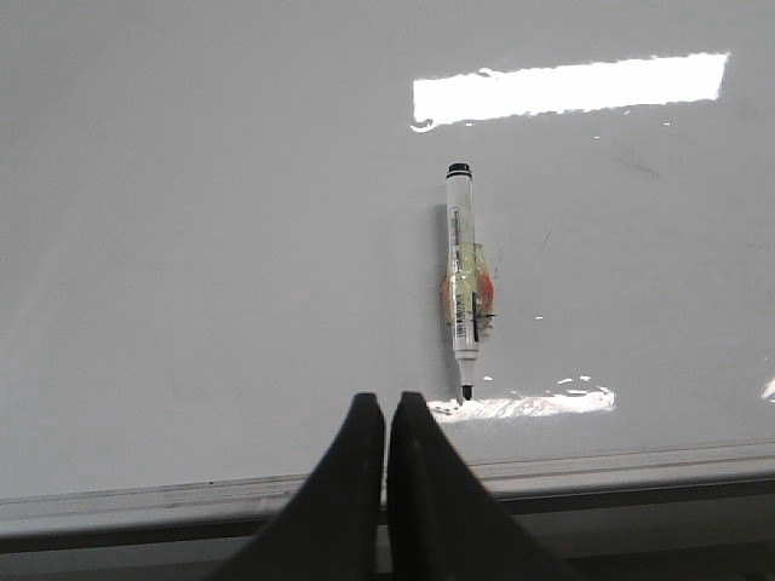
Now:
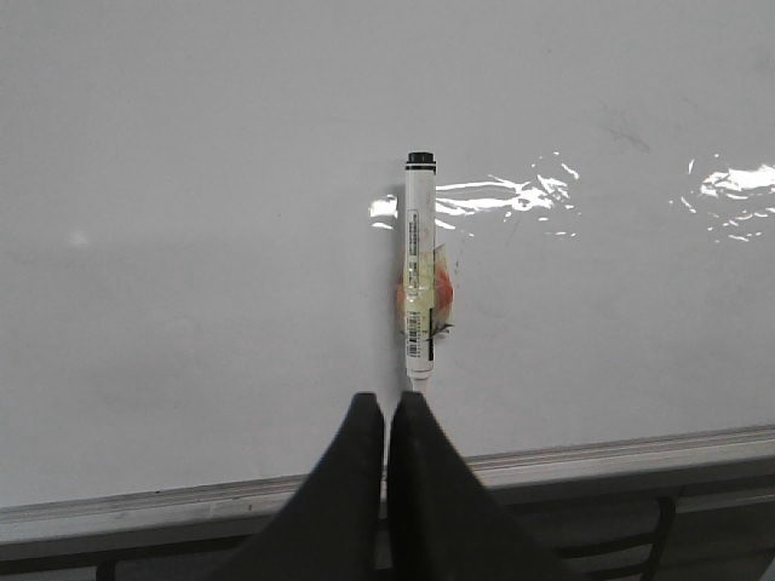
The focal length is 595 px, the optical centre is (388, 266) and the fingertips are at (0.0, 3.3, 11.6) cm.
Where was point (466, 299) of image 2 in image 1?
[507, 301]
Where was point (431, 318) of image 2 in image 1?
[475, 301]
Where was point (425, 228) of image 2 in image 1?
[465, 221]
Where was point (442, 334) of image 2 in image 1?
[486, 330]
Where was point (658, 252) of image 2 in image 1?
[684, 262]
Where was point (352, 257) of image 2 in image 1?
[402, 263]
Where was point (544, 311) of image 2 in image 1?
[583, 312]
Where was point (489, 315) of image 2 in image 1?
[530, 315]
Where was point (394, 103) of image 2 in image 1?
[434, 142]
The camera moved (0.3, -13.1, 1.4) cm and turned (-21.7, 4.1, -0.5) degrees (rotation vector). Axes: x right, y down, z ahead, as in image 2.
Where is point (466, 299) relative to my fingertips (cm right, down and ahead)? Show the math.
Same point in image 1: (507, 301)
Lens distortion: small
Corrected for the turn = (507, 301) rotated by (21.7, -4.1, 0.5) degrees = (468, 71)
Parallax in y = 71 - 299 = -228 px
Pixels from centre = 71 - 266 = -195 px
Depth = (focal length * move down - pixels from centre * move ahead) / parallax = (595 * (-13.1) - (-195) * 1.4) / (-228) = (-7794.5 - (-273)) / (-228) = -7521.5 / (-228) = 33.0 cm
Right of the camera = (x - centre x) * depth / focal length = (466 - 388) * 33.0 / 595 = 4.3 cm
Down from the camera = (y - centre y) * depth / focal length = (299 - 266) * 33.0 / 595 = 1.8 cm
From the fingertips = (right, down, depth) - fingertips = (4.3, 1.8, 33.0) - (0.0, 3.3, 11.6) = (4.3, -1.5, 21.4) cm
Between the fingers? no
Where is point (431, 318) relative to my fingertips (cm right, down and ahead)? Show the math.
Same point in image 1: (475, 301)
Lens distortion: small
Corrected for the turn = (475, 301) rotated by (21.7, -4.1, 0.5) degrees = (435, 70)
Parallax in y = 70 - 318 = -248 px
Pixels from centre = 70 - 266 = -196 px
Depth = (focal length * move down - pixels from centre * move ahead) / parallax = (595 * (-13.1) - (-196) * 1.4) / (-248) = (-7794.5 - (-274.4)) / (-248) = -7520.1 / (-248) = 30.3 cm
Right of the camera = (x - centre x) * depth / focal length = (431 - 388) * 30.3 / 595 = 2.2 cm
Down from the camera = (y - centre y) * depth / focal length = (318 - 266) * 30.3 / 595 = 2.6 cm
From the fingertips = (right, down, depth) - fingertips = (2.2, 2.6, 30.3) - (0.0, 3.3, 11.6) = (2.2, -0.7, 18.7) cm
Between the fingers? no
